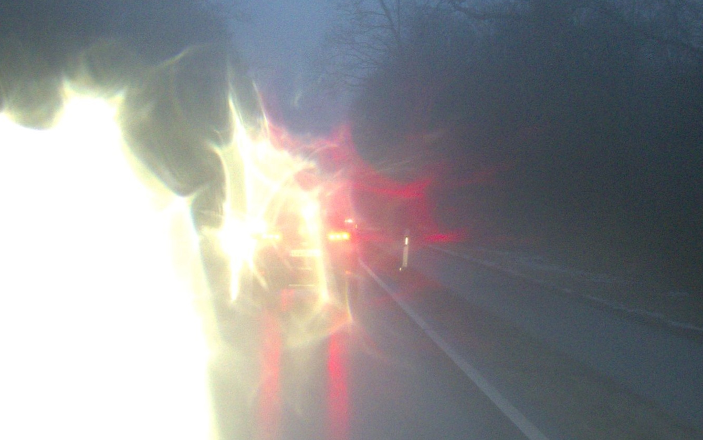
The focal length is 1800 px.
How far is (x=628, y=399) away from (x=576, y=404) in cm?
82

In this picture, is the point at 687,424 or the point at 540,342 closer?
the point at 687,424

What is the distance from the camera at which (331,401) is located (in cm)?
2869

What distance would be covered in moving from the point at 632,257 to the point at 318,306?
2384 centimetres

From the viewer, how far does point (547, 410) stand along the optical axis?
1475 centimetres

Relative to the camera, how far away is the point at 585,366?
1811 cm

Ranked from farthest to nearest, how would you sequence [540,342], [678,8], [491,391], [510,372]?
[678,8] → [540,342] → [510,372] → [491,391]

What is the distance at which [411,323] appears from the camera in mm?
28708

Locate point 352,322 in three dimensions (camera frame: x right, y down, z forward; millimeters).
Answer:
(13, 1628, 28770)

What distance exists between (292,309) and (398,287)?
68.8 inches

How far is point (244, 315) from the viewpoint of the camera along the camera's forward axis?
28638mm

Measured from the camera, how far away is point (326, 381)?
2861cm

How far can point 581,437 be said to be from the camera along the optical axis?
41.7ft

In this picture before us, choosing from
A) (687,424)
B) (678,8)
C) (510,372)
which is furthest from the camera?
(678,8)

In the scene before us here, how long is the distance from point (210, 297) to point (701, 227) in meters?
15.3

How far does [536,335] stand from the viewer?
77.0 feet

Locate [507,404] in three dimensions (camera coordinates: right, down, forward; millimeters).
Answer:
(1274, 1489, 14650)

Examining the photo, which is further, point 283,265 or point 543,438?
point 283,265

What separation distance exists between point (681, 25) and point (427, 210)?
34.2 ft

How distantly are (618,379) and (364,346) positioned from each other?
39.0 feet

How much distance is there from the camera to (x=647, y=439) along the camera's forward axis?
41.7 feet

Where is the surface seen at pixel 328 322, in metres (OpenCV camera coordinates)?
(-0.37, 1.62, 28.67)

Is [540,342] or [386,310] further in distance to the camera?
[386,310]
